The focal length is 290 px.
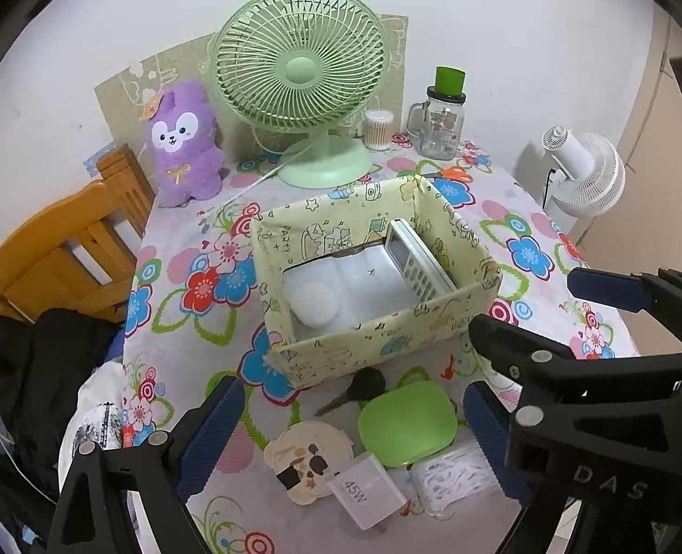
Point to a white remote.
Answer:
(419, 262)

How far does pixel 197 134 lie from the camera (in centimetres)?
39.7

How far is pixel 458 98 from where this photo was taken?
0.408 meters

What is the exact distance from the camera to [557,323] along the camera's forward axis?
29.2 cm

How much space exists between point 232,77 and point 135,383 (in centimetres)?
39.5

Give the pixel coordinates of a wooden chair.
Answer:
(62,250)

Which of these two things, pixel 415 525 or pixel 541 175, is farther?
pixel 541 175

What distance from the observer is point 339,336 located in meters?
0.194

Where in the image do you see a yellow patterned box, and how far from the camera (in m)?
(372, 343), 0.216 m

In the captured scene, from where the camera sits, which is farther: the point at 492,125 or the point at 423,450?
the point at 492,125

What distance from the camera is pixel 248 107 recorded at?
31.3 centimetres

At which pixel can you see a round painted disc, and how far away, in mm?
[310, 461], 218 mm

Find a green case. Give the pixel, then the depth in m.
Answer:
(407, 424), 0.236 m

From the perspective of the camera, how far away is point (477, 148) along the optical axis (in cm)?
56.0

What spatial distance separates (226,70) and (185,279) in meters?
0.288

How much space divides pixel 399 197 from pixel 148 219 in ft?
1.548

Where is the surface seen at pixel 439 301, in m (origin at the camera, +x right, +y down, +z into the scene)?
(0.075, 0.018, 0.207)

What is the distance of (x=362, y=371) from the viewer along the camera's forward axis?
269 millimetres

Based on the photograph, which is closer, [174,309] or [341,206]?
[341,206]

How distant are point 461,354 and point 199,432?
275 millimetres

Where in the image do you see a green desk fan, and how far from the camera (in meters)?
[303,83], 0.282 meters

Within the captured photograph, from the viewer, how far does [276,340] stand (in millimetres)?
198

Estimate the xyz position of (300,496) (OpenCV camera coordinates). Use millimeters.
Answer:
(-39, 195, 198)
